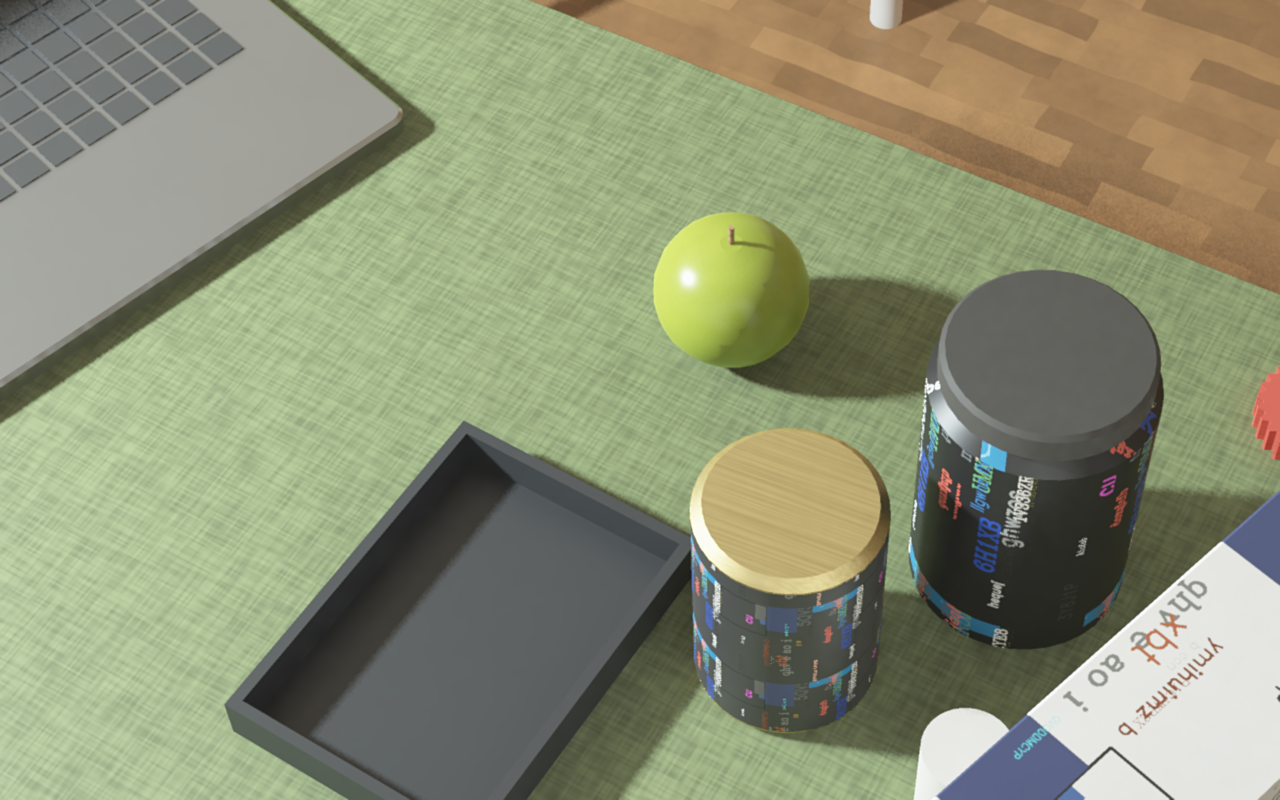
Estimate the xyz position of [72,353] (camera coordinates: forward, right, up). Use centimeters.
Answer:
(108.4, -25.4, 2.1)

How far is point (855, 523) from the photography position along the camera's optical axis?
2.897ft

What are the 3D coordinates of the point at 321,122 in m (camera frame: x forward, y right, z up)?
(1.148, -0.151, 0.132)

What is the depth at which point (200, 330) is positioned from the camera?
108.9 centimetres

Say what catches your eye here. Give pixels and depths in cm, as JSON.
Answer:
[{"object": "jar", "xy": [1033, 457], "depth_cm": 87.1}, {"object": "tray", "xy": [464, 632], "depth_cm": 98.6}]

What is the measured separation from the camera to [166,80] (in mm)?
1167

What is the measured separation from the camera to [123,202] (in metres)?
1.121

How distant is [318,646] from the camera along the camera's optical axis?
0.984m

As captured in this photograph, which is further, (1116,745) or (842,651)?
(842,651)

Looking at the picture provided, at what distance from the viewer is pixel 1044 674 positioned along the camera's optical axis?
969 millimetres

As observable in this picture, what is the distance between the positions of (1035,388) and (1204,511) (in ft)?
0.573

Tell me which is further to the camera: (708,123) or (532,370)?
(708,123)

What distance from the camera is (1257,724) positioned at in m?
0.616

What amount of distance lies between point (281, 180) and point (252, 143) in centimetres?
2.9

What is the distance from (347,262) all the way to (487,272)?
0.065 m

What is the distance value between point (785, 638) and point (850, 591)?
0.033m

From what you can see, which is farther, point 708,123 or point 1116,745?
point 708,123

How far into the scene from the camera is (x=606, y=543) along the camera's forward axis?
101.0cm
